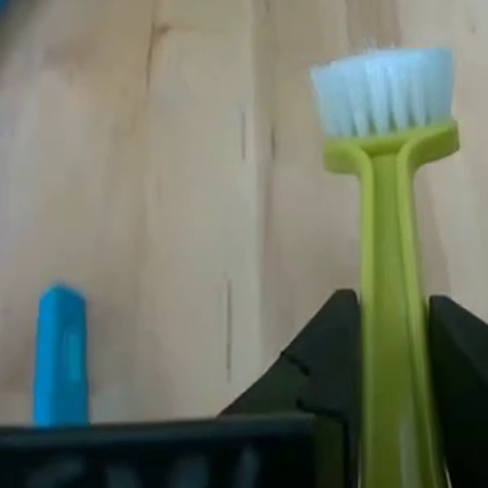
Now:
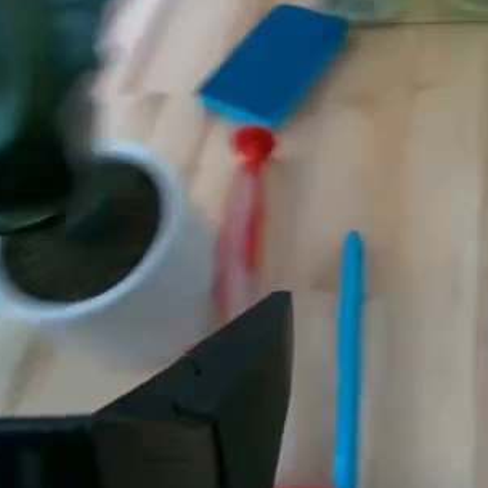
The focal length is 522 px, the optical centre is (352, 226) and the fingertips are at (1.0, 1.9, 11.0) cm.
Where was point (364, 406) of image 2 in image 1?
out of view
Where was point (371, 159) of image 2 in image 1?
[89, 153]
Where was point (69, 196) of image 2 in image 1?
out of view
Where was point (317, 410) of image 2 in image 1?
out of view
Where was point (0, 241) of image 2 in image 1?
out of view
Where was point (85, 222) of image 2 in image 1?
out of view
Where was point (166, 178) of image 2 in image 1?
out of view
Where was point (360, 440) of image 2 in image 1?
out of view
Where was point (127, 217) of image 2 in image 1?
out of view
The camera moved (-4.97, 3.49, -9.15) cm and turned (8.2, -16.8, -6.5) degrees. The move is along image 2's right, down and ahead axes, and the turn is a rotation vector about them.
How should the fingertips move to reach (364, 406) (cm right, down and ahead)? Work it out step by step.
Match in image 1: out of view, so can't triangulate
Estimated depth ≈ 24.7 cm
Right of the camera = (x - centre x) * depth / focal length = (364 - 352) * 24.7 / 522 = 0.6 cm
Down from the camera = (y - centre y) * depth / focal length = (406 - 226) * 24.7 / 522 = 8.5 cm
From the fingertips = (right, down, depth) - fingertips = (0.6, 8.5, 24.7) - (1.0, 1.9, 11.0) = (-0.4, 6.6, 13.7) cm
Would closing now pinch that exact spot? no
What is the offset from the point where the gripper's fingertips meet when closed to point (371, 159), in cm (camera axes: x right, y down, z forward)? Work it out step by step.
Match in image 1: (89, 153)
Lens distortion: small
With the camera's turn undone = (89, 153) rotated by (-8.2, 16.8, 6.5) degrees = (267, 214)
Parallax in x = 267 - 371 = -104 px
Pixels from centre = 267 - 352 = -85 px
Depth = (focal length * move right - pixels from centre * move ahead) / parallax = (522 * (-4.97) - (-85) * (-9.15)) / (-104) = (-2594.34 - 777.75) / (-104) = -3372.09 / (-104) = 32.4 cm
Right of the camera = (x - centre x) * depth / focal length = (371 - 352) * 32.4 / 522 = 1.2 cm
Down from the camera = (y - centre y) * depth / focal length = (159 - 226) * 32.4 / 522 = -4.2 cm
From the fingertips = (right, down, depth) - fingertips = (1.2, -4.2, 32.4) - (1.0, 1.9, 11.0) = (0.2, -6.1, 21.4) cm
Would closing now pinch that exact spot? no
